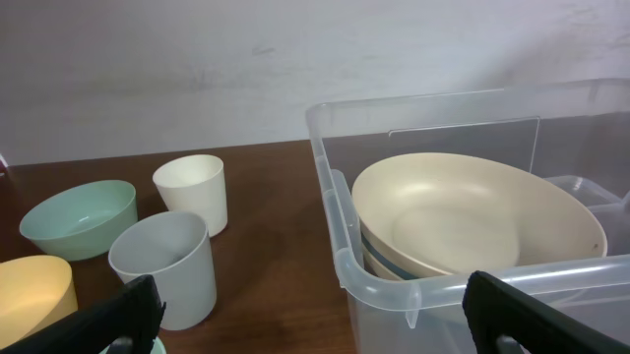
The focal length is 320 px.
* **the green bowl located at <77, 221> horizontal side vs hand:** Left
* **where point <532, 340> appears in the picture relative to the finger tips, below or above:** Below
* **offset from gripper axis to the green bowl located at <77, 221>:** 314 mm left and 162 mm down
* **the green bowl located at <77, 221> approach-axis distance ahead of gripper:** 275 mm
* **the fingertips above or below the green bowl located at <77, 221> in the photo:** Below
